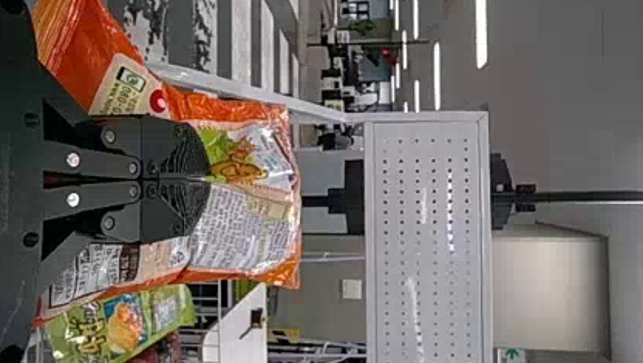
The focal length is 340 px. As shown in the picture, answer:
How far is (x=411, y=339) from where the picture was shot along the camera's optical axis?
0.523 metres

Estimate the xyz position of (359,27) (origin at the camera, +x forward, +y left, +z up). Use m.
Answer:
(8.404, -0.957, 3.911)

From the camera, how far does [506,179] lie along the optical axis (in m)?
1.399

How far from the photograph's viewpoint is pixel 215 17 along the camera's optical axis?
113.01 inches

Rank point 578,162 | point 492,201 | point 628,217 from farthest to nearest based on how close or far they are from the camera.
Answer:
point 578,162 > point 628,217 > point 492,201

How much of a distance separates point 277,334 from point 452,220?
2.036m

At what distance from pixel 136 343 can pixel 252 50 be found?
12.730 feet

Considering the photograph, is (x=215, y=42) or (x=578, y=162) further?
(x=215, y=42)

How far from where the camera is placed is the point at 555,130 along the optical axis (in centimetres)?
250.8

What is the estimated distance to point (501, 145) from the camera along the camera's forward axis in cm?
335.9

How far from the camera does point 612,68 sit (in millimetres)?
2004

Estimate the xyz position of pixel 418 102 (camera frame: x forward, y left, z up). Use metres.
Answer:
(6.114, -1.772, 1.447)

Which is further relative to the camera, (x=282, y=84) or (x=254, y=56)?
(x=282, y=84)

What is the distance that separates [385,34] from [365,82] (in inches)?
60.82

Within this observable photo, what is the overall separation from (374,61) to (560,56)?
5575 millimetres

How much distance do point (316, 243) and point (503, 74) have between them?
270.6 cm

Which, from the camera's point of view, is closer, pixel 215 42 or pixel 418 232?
pixel 418 232

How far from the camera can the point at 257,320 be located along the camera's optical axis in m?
1.341

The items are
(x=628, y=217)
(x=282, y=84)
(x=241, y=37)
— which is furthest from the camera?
(x=282, y=84)

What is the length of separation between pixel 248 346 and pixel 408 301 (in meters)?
0.971

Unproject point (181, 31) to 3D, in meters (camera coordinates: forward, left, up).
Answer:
(2.305, 0.970, 1.041)

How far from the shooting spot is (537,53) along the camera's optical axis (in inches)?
110.71

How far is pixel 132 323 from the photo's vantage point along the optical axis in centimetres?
38.8
